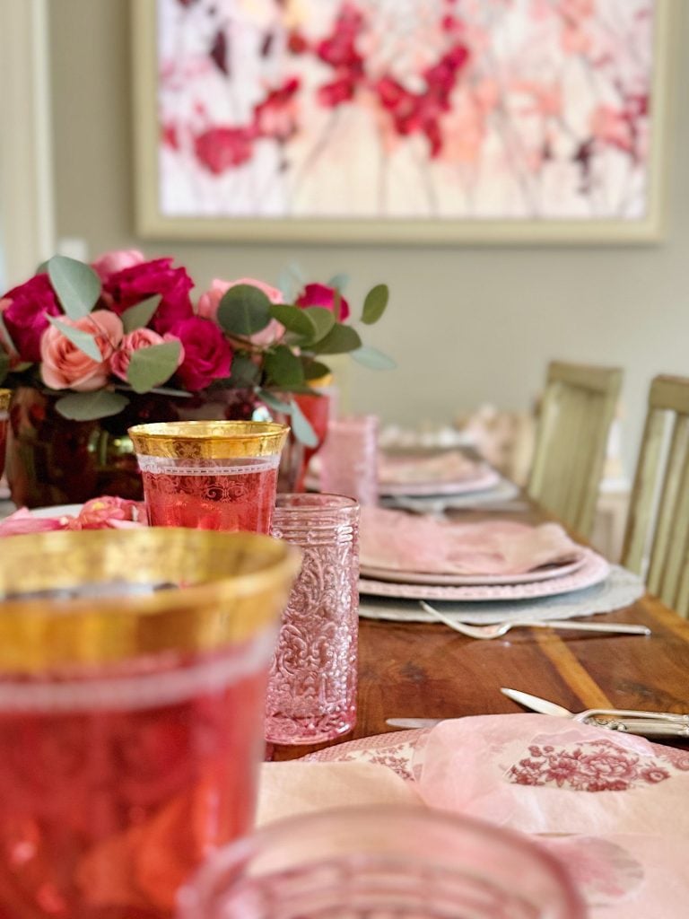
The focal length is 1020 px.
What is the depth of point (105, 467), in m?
0.94
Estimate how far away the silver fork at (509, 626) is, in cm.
83.2
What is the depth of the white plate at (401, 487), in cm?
157.8
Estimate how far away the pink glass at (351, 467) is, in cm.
137.2
